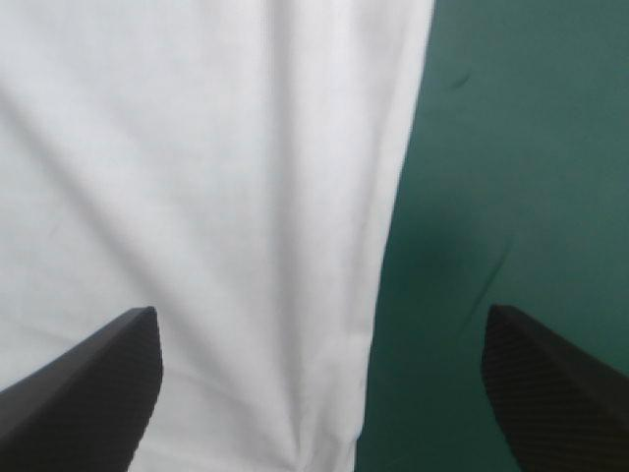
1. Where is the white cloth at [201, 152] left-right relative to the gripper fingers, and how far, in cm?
Something like 4.8 centimetres to the left.
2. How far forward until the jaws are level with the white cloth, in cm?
Close to 9.3 centimetres.
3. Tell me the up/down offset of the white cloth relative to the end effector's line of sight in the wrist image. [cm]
I'd say 2.6 centimetres up.
